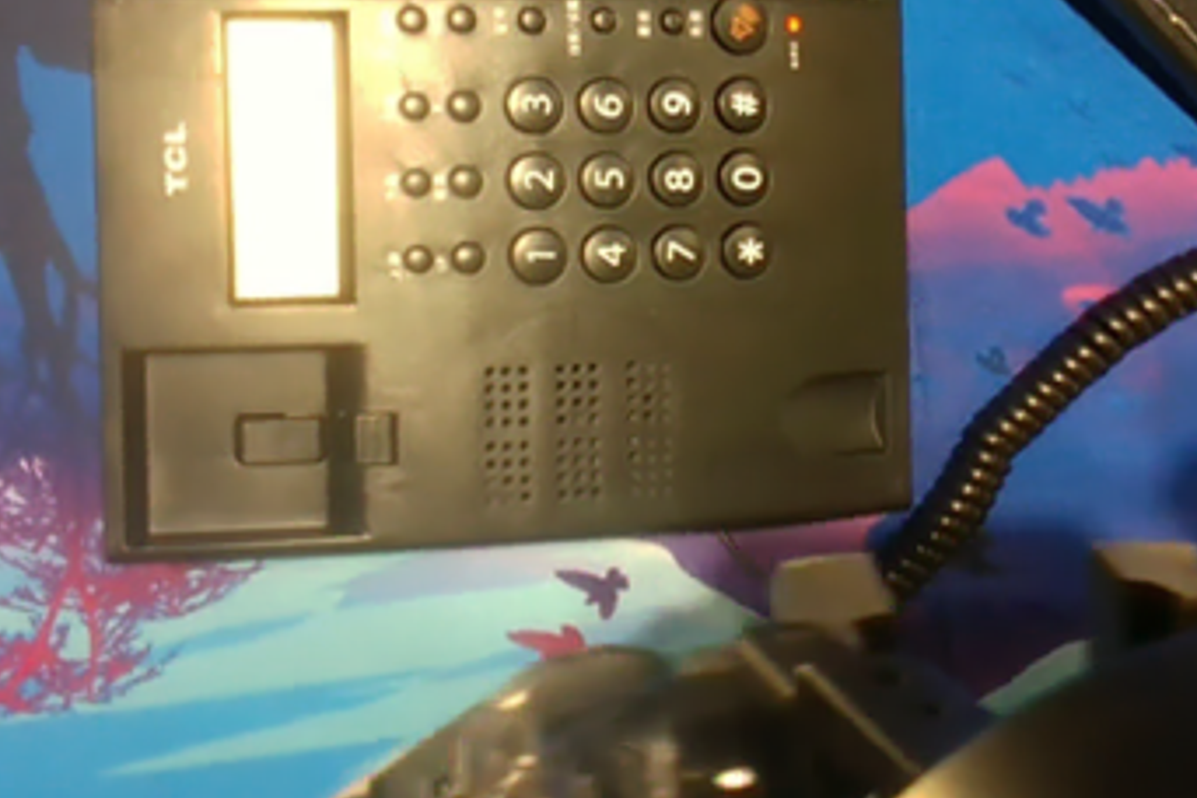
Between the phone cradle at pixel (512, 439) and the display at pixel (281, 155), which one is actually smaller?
the display

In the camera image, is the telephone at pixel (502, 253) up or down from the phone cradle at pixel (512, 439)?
up

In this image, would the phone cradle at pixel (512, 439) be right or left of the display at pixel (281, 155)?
right

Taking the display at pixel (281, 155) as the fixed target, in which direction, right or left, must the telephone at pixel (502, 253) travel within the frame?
left

